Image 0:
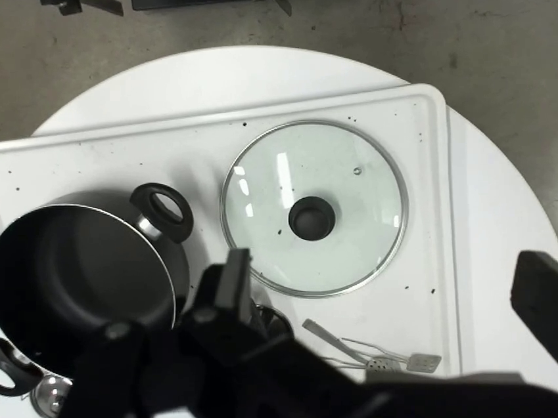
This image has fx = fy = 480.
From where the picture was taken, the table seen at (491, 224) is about 61.3 centimeters away.
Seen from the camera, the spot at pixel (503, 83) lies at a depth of 122.9 centimeters.
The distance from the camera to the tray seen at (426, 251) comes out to 63.3 centimeters.
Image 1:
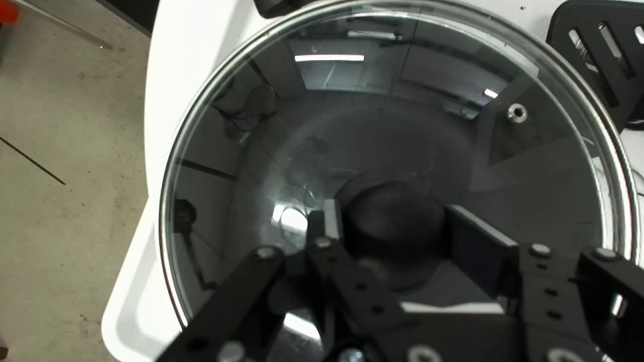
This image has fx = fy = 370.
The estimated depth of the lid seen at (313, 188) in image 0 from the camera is 63.4 centimeters.
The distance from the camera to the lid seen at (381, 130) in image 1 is 20.3 centimeters.
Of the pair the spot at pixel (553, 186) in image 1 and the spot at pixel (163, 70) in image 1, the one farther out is the spot at pixel (163, 70) in image 1.
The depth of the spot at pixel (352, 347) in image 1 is 8.6 centimeters.
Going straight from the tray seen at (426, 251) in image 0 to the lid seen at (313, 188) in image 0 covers 17.1 centimeters.
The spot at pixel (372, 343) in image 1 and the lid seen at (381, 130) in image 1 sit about 14.1 centimeters from each other.
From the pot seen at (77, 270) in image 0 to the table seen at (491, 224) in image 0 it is 58.5 centimeters.
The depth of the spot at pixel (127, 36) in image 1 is 110.0 centimeters.
